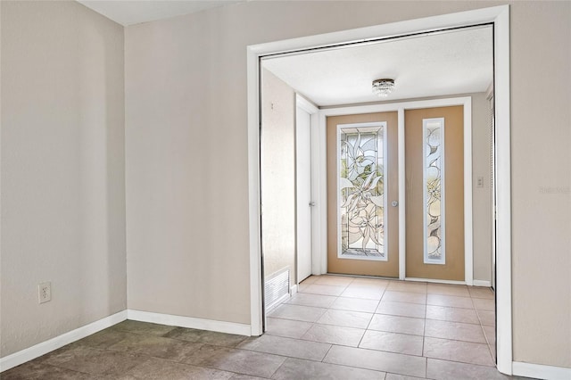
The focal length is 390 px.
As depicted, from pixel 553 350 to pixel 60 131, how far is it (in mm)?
3388

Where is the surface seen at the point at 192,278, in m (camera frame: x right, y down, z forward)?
(-0.73, 0.70, 3.05)

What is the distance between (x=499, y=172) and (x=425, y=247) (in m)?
2.43

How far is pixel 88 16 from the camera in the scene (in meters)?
2.92

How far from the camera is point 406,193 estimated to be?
4.61m

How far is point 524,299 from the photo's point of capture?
2238mm

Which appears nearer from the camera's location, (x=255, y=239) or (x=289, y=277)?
(x=255, y=239)

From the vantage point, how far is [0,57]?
233 cm

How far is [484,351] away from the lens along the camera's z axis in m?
2.57

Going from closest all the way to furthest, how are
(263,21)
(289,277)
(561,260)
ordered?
(561,260), (263,21), (289,277)

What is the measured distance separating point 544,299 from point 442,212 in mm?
2322

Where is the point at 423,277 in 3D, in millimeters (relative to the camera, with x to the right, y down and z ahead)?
(1618, 1031, 4547)

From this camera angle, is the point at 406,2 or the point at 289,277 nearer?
the point at 406,2

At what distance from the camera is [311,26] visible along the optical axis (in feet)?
8.70

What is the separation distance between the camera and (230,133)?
115 inches

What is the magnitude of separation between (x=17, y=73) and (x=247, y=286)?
2.06 metres

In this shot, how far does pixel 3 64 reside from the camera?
234 cm

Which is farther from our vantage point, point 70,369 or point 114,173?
point 114,173

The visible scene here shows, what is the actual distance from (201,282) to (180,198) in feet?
2.23

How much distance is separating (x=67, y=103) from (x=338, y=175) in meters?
3.10

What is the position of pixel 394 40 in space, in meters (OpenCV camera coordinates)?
(0.72, -0.99, 2.56)

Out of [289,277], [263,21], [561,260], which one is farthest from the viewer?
[289,277]

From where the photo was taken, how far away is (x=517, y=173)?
2242 mm
